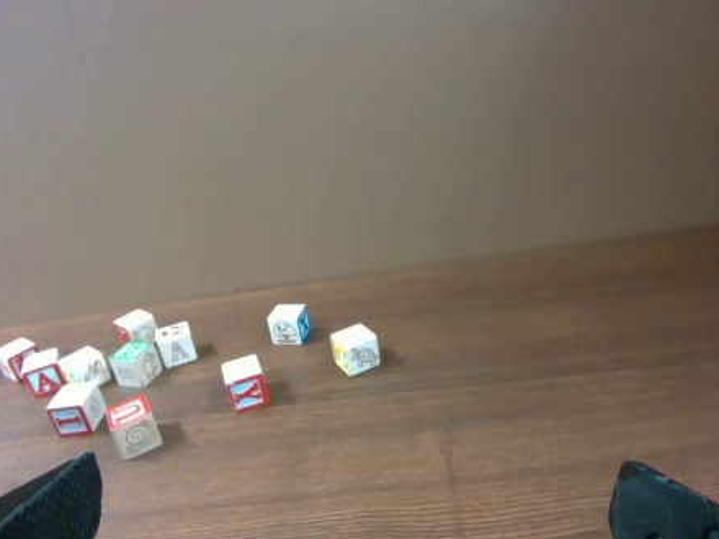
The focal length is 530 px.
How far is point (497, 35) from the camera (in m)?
0.54
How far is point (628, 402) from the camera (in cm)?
37.7
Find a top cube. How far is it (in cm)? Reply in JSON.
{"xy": [290, 317], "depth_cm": 50.5}
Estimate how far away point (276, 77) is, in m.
0.54
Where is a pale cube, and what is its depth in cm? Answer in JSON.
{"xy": [134, 360], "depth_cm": 47.4}
